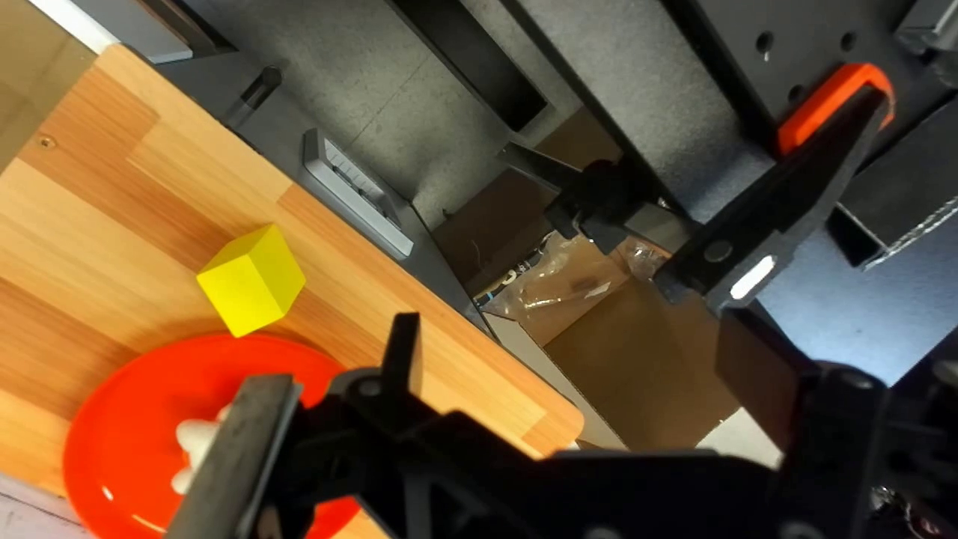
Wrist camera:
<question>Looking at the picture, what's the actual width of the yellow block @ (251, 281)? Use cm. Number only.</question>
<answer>5.2</answer>
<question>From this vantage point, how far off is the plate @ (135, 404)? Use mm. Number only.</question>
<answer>327</answer>
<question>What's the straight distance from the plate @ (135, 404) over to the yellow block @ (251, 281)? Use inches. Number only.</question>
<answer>4.7</answer>
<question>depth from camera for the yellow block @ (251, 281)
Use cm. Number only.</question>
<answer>28.6</answer>
